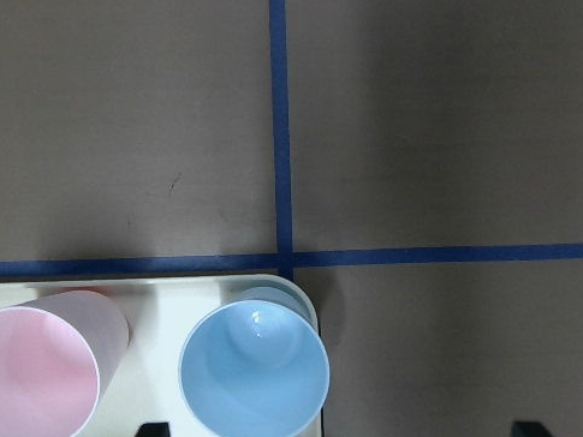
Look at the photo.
Prompt: How far does the camera sit from point (442, 340)?
(A) 1.915 metres
(B) 1.101 metres
(C) 0.364 metres
(D) 0.633 metres
Response: (C)

Prompt: Need depth of point (430, 159) from the camera.
(A) 0.687 metres
(B) 0.353 metres
Response: (B)

Prompt: Guess how far point (495, 226) is from the lens.
(A) 0.246 metres
(B) 0.357 metres
(C) 0.170 metres
Response: (B)

Prompt: Camera distance of point (480, 316)?
(A) 0.362 metres
(B) 0.209 metres
(C) 0.121 metres
Response: (A)

Prompt: What distance is point (390, 130) from the camera at?
(A) 0.209 metres
(B) 0.352 metres
Response: (B)

Prompt: Report the depth value at point (462, 154).
(A) 0.727 metres
(B) 1.499 metres
(C) 0.171 metres
(D) 0.353 metres
Response: (D)

Prompt: Point (23, 328) is how far from the camera?
(A) 0.330 metres
(B) 0.171 metres
(C) 0.088 metres
(D) 0.637 metres
Response: (A)

Prompt: Can you measure point (462, 154) to point (390, 130)?
(A) 0.074 metres
(B) 0.048 metres
Response: (B)

